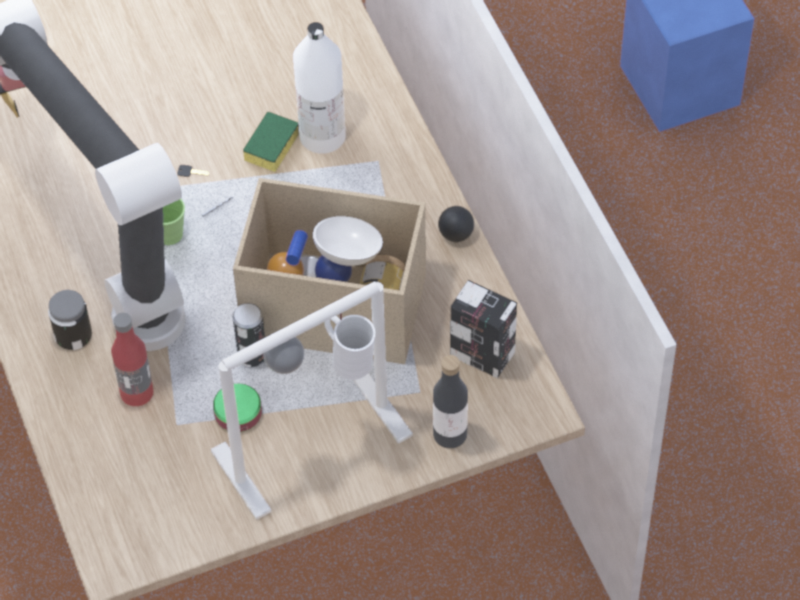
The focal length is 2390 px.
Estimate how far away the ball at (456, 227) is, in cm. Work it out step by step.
Actual size ≈ 6.4 cm
Endpoints: (456, 206), (456, 241)
Apparent size = 241 − 206 = 35 px
Depth = focal length × actual size / apparent size = 2390 × 6.4 / 35 = 437.0 cm
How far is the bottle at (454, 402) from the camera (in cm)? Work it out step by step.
Actual size ≈ 5.8 cm
Endpoints: (433, 402), (467, 402)
Apparent size = 467 − 433 = 34 px
Depth = focal length × actual size / apparent size = 2390 × 5.8 / 34 = 407.7 cm
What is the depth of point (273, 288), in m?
4.133
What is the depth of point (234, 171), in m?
4.503
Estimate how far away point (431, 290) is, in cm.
434.3
